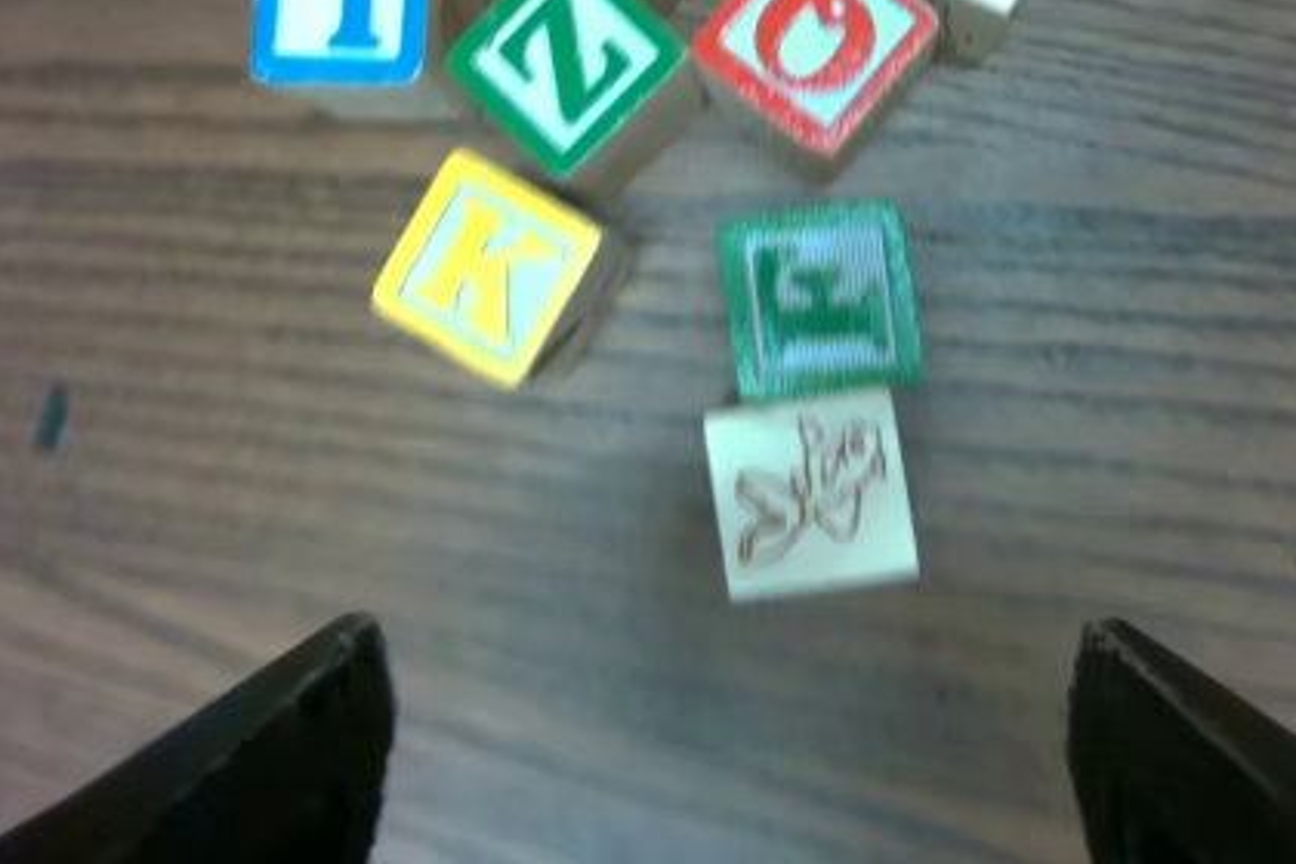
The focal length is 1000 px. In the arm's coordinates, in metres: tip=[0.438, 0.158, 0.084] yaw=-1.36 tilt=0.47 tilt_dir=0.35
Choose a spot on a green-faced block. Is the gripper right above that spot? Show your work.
Green-faced block: at (813, 260)
Spot straight below the gripper: (754, 541)
Error right in the image ≈ 0.009 m
Error up in the image ≈ 0.044 m
Image right, in the arm's axes = (cos(yaw), sin(yaw)) = (cos(-1.36), sin(-1.36)) = (0.209, -0.978)
Image up, in the arm's axes = (-sin(yaw), cos(yaw)) = (0.978, 0.209)
Move = error right * image right + error up * image up = 0.009 * (0.209, -0.978) + 0.044 * (0.978, 0.209) = (0.045, 0.000) m
New position = tip + move = (0.438, 0.158) + (0.045, 0.000) = (0.483, 0.158) m
Distance to move = sqrt(0.045^2 + 0.000^2) = 0.045 m
Lined up (within 0.02 m)? 0.045 >= 0.02, so no
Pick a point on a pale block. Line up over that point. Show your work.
Pale block: at (806, 467)
Spot straight below the gripper: (754, 541)
Error right in the image ≈ 0.008 m
Error up in the image ≈ 0.012 m
Image right, in the arm's axes = (cos(yaw), sin(yaw)) = (cos(-1.36), sin(-1.36)) = (0.209, -0.978)
Image up, in the arm's axes = (-sin(yaw), cos(yaw)) = (0.978, 0.209)
Move = error right * image right + error up * image up = 0.008 * (0.209, -0.978) + 0.012 * (0.978, 0.209) = (0.013, -0.005) m
New position = tip + move = (0.438, 0.158) + (0.013, -0.005) = (0.451, 0.153) m
Distance to move = sqrt(0.013^2 + (-0.005)^2) = 0.014 m
Lined up already (within 0.02 m)? 0.014 < 0.02, so yes
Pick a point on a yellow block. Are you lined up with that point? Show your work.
Yellow block: at (498, 245)
Spot straight below the gripper: (754, 541)
Error right in the image ≈ -0.042 m
Error up in the image ≈ 0.047 m
Image right, in the arm's axes = (cos(yaw), sin(yaw)) = (cos(-1.36), sin(-1.36)) = (0.209, -0.978)
Image up, in the arm's axes = (-sin(yaw), cos(yaw)) = (0.978, 0.209)
Move = error right * image right + error up * image up = -0.042 * (0.209, -0.978) + 0.047 * (0.978, 0.209) = (0.037, 0.051) m
New position = tip + move = (0.438, 0.158) + (0.037, 0.051) = (0.475, 0.209) m
Distance to move = sqrt(0.037^2 + 0.051^2) = 0.063 m
Lined up (within 0.02 m)? 0.063 >= 0.02, so no
